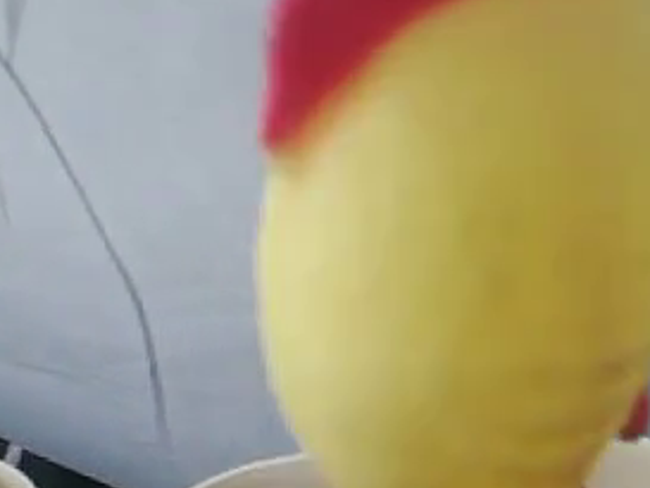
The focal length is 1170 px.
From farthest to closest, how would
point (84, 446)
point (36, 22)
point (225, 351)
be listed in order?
1. point (84, 446)
2. point (225, 351)
3. point (36, 22)

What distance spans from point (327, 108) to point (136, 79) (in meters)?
0.365

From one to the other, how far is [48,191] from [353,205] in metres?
0.435

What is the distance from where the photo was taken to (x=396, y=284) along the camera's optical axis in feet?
0.274

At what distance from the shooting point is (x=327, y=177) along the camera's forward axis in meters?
0.087

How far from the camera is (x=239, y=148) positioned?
1.500 feet

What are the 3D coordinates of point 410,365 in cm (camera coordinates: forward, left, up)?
(8.3, -0.6, -0.9)

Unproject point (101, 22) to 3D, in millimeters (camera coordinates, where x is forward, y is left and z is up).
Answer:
(426, 78, 78)

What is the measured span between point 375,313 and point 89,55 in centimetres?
37.3

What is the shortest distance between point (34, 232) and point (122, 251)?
39 millimetres

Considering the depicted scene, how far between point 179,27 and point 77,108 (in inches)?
2.58

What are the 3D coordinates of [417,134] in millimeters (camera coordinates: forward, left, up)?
(85, -7, 8)

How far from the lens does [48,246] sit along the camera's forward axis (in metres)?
0.534

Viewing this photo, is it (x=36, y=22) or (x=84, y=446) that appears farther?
(x=84, y=446)

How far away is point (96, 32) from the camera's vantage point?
1.410 feet

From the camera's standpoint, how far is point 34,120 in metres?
0.473

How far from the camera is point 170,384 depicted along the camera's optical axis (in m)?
0.600

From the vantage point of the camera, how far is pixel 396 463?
0.086 meters

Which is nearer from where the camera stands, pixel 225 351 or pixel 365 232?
pixel 365 232

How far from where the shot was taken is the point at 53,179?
1.635 feet

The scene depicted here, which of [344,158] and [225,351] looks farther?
[225,351]

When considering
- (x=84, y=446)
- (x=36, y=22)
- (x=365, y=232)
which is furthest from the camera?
(x=84, y=446)

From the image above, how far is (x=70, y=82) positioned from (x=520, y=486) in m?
0.389
